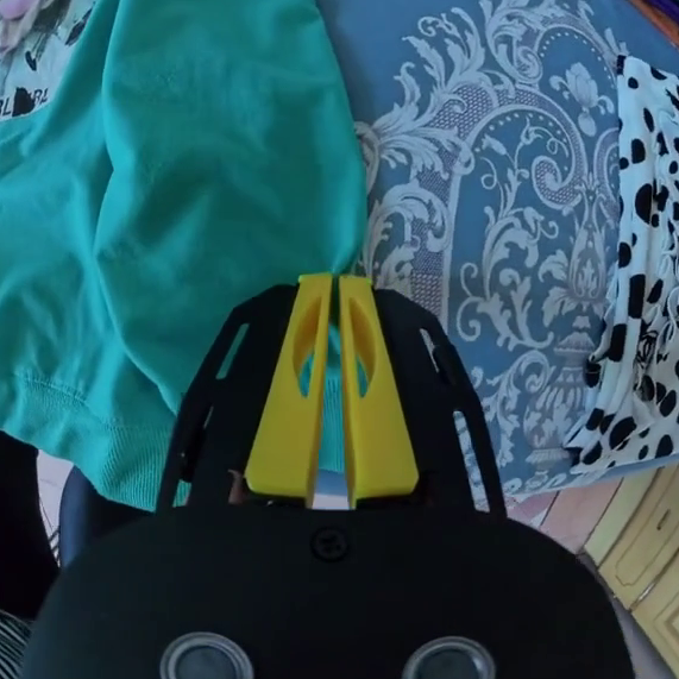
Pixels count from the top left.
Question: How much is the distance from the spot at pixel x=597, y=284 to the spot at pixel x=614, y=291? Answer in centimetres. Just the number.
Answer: 2.3

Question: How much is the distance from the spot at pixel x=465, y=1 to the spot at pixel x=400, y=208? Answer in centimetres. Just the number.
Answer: 23.0

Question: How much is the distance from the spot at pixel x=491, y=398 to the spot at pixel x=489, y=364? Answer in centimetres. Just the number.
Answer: 3.4

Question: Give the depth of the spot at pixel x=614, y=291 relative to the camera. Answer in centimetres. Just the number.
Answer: 27.3

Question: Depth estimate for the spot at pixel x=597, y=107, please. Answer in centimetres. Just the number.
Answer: 22.9

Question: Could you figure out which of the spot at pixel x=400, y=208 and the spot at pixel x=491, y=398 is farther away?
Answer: spot at pixel x=491, y=398

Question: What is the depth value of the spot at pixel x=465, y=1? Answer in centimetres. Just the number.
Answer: 19.8

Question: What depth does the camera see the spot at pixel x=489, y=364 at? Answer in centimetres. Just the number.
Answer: 28.7

